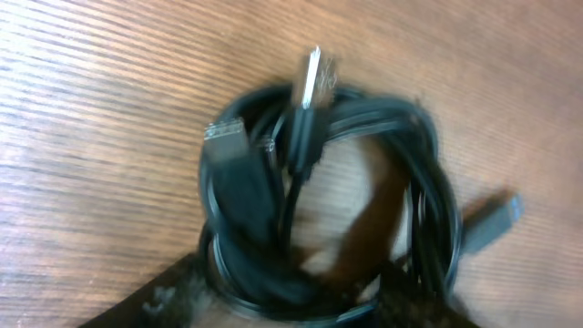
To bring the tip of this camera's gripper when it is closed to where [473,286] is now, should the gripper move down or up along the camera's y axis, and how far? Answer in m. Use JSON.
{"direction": "down", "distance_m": 0.025}

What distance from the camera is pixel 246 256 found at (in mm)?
88

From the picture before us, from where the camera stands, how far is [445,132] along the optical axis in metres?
0.12

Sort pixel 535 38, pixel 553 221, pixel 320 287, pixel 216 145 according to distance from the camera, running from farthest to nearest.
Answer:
1. pixel 553 221
2. pixel 535 38
3. pixel 320 287
4. pixel 216 145

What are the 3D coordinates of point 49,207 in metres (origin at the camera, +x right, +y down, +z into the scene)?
(-0.069, 0.012, 0.083)

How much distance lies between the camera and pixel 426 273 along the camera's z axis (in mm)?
104

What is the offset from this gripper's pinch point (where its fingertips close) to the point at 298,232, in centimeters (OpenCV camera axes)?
(0.3, -0.9, 1.3)

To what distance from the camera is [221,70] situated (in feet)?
0.30

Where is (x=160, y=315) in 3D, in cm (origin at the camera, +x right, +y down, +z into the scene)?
(-2.9, 3.3, 6.5)

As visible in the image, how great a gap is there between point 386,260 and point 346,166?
0.04 meters

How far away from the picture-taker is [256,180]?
0.08 m

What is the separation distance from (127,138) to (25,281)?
5.0 cm

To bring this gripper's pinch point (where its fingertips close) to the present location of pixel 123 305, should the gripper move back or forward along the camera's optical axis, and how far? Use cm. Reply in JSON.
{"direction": "back", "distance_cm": 3.6}

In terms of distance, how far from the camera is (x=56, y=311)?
0.288 feet

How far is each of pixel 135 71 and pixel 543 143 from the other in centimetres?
17.8

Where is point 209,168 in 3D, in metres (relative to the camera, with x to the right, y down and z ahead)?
(-0.022, 0.001, 0.080)

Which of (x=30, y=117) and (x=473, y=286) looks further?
(x=473, y=286)

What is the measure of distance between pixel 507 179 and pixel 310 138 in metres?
0.11

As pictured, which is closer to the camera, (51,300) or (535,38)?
(51,300)

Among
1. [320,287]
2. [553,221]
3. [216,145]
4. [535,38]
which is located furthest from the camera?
[553,221]

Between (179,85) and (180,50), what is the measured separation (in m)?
0.01

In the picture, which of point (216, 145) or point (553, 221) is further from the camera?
point (553, 221)

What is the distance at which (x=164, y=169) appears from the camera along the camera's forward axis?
0.09m

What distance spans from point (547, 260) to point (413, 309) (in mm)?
142

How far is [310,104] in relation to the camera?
7.7cm

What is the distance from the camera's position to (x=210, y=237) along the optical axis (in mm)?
93

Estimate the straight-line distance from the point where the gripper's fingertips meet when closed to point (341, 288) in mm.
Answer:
32
